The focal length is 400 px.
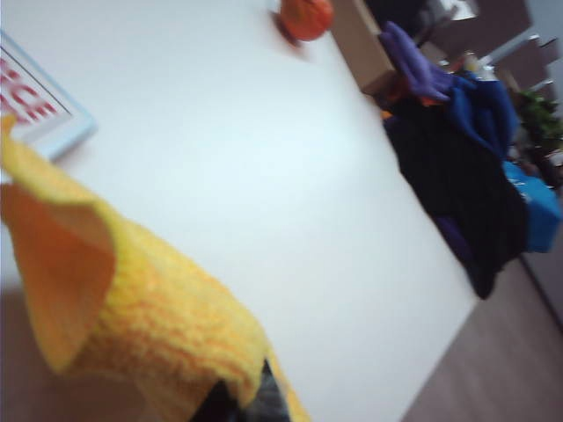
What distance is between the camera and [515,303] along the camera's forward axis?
3.664 meters

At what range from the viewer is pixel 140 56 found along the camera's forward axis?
34.9 cm

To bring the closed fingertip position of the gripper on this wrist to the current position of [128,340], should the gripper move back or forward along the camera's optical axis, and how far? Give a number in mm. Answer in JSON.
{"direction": "back", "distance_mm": 23}

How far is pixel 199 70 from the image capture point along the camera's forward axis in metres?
0.404

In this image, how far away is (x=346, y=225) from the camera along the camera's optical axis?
0.483 metres

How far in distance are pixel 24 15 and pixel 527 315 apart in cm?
441.0

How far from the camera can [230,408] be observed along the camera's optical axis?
0.079 metres

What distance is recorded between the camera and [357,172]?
0.580 metres

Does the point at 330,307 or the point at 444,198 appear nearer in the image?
the point at 330,307

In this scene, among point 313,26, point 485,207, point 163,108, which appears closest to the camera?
point 163,108

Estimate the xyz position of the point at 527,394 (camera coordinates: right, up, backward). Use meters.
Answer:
(1.721, -1.318, -2.888)

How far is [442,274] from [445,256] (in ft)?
0.200

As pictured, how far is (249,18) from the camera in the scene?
54.7cm

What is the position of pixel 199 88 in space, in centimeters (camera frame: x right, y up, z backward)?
(-8.8, 12.1, -39.1)

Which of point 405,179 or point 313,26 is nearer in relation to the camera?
point 313,26

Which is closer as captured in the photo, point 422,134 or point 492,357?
point 422,134

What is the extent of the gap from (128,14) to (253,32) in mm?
206

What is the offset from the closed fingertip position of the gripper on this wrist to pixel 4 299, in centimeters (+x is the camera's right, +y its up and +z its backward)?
(-13.0, -0.5, -10.2)

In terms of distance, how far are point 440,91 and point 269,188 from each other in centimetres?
47.4

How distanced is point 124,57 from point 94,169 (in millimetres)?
121

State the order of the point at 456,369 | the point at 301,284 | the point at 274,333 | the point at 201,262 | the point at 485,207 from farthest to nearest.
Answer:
the point at 456,369 → the point at 485,207 → the point at 301,284 → the point at 274,333 → the point at 201,262

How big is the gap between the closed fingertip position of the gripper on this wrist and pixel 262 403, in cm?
1.6

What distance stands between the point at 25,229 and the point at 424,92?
0.687 m

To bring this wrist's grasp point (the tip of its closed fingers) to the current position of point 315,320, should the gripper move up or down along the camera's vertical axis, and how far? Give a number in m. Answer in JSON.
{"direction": "down", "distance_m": 0.060}

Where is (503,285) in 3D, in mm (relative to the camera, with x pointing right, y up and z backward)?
(1956, -668, -3661)

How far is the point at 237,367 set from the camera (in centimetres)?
8.3

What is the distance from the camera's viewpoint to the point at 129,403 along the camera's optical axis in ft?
0.714
